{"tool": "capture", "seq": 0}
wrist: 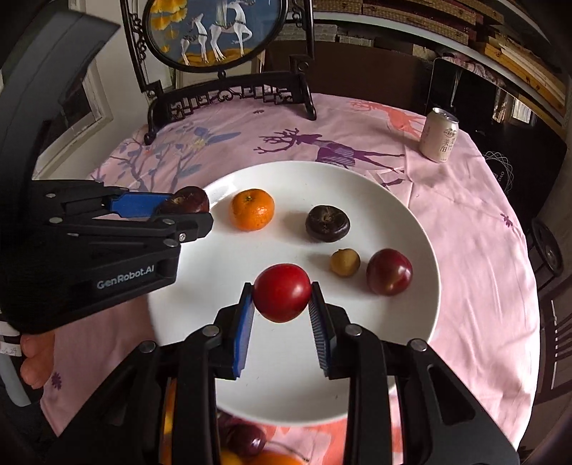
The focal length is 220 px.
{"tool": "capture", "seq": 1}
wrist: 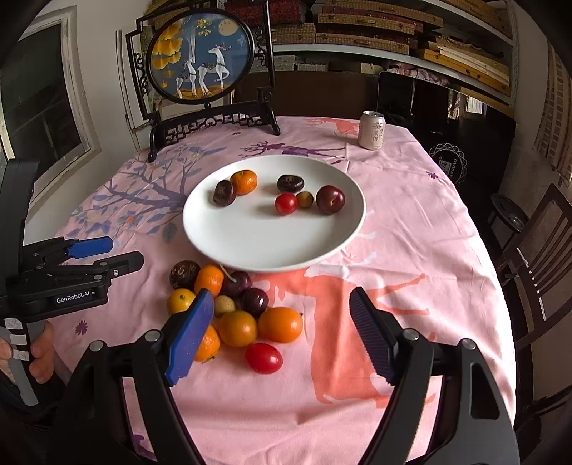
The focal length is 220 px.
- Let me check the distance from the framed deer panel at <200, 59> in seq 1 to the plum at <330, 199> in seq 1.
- 53.4cm.
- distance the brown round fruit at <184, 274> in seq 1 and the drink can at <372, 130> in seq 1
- 48.4cm.
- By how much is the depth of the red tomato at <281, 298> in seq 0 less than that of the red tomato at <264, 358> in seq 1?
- 5.7cm.
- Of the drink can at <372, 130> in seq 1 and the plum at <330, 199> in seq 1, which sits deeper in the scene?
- The drink can.
